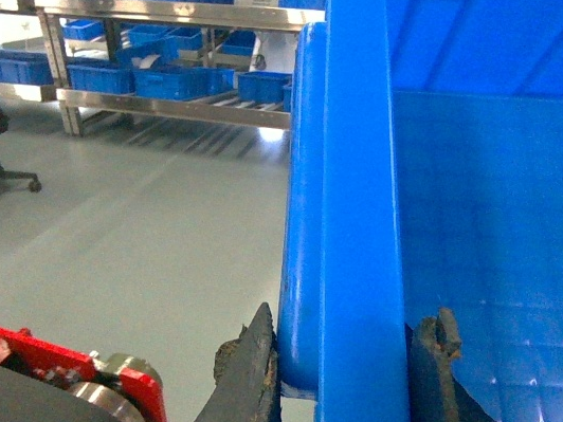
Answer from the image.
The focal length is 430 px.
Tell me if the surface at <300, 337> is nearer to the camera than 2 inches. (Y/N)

N

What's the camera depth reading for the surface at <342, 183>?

Roughly 3.5 inches.

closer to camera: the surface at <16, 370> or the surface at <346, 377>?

It's the surface at <346, 377>.

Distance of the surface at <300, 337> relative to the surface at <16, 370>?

Just about 17.0 inches.

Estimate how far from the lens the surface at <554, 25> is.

I'd estimate 8.7 inches.

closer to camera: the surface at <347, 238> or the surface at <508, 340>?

The surface at <347, 238> is the nearer one.

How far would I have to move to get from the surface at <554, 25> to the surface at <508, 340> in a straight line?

That's roughly 6.7 inches.

